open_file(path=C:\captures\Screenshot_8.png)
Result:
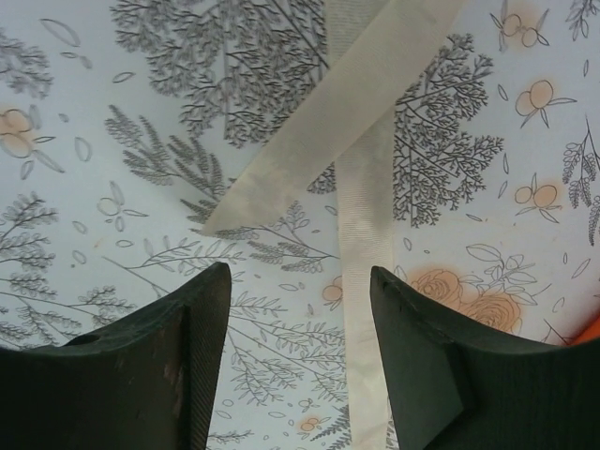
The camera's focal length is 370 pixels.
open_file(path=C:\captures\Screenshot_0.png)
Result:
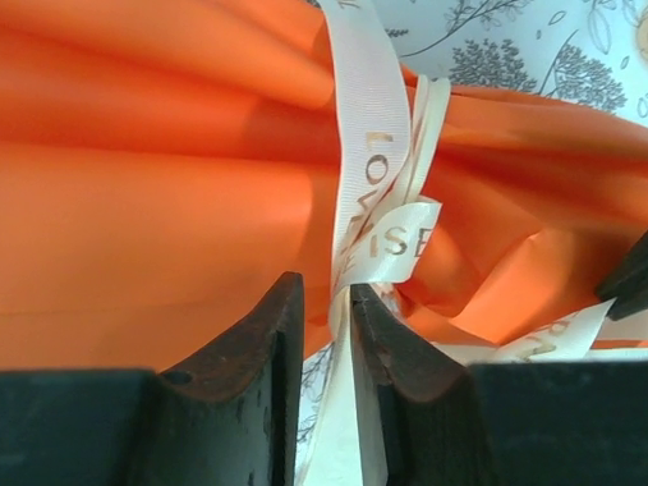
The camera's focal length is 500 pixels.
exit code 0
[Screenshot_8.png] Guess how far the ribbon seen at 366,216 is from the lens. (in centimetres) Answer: 16.2 cm.
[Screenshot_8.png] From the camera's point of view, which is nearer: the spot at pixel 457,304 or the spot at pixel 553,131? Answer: The spot at pixel 553,131.
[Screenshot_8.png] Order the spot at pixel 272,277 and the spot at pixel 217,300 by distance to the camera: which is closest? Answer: The spot at pixel 217,300.
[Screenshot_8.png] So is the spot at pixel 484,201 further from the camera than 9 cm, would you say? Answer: Yes.
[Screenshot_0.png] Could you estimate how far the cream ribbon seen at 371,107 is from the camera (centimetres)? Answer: 15.3 cm.
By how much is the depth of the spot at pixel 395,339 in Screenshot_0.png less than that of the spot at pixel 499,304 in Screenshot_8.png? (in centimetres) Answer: 10.3 cm.
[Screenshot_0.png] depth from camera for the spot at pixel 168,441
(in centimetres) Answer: 4.0 cm.
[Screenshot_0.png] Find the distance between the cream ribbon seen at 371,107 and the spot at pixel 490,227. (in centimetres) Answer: 5.4 cm.
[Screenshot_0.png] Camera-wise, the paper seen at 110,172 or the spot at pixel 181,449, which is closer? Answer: The spot at pixel 181,449.
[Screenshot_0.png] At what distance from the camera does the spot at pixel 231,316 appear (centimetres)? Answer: 16.6 cm.
